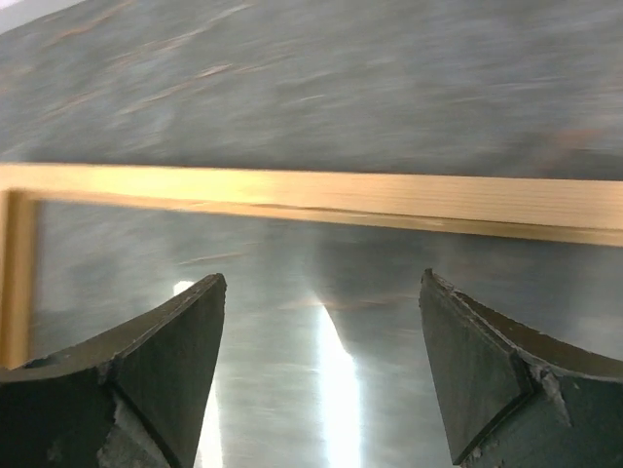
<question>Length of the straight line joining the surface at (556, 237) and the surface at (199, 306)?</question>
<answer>~12.2 centimeters</answer>
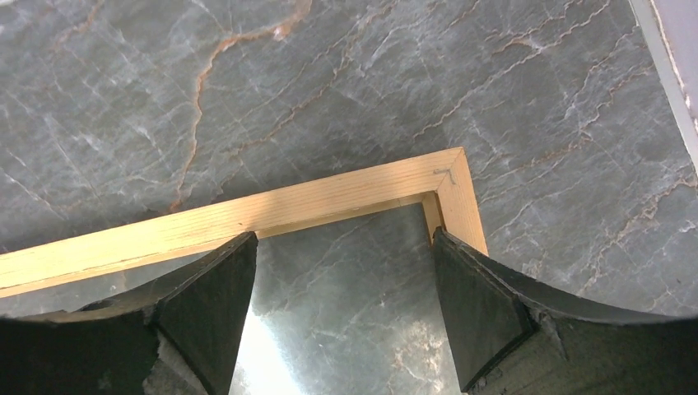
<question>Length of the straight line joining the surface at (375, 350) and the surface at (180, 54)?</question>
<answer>~16.8 centimeters</answer>
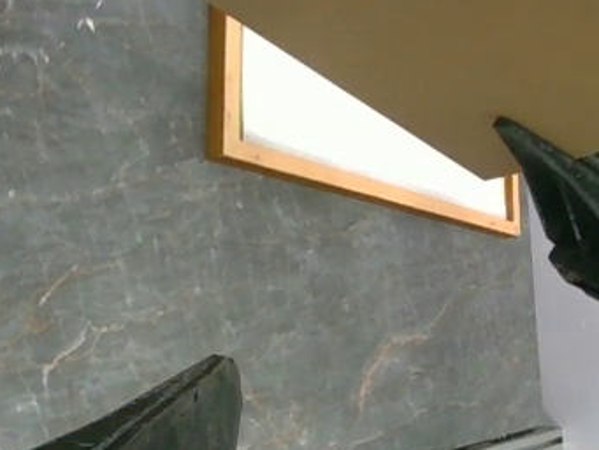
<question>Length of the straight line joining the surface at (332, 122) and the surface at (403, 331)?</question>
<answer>~20.7 centimeters</answer>
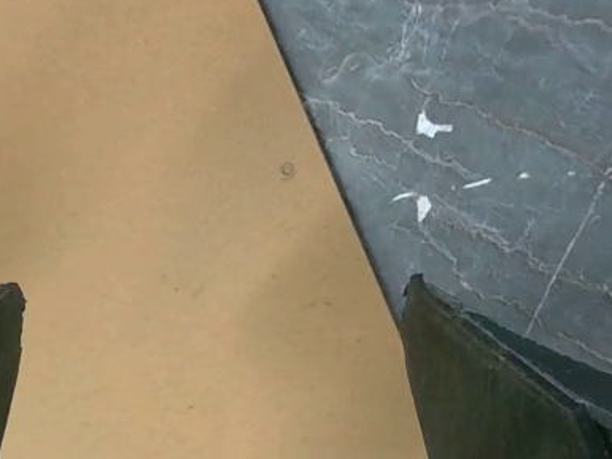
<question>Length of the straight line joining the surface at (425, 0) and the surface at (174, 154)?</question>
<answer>~9.6 centimeters</answer>
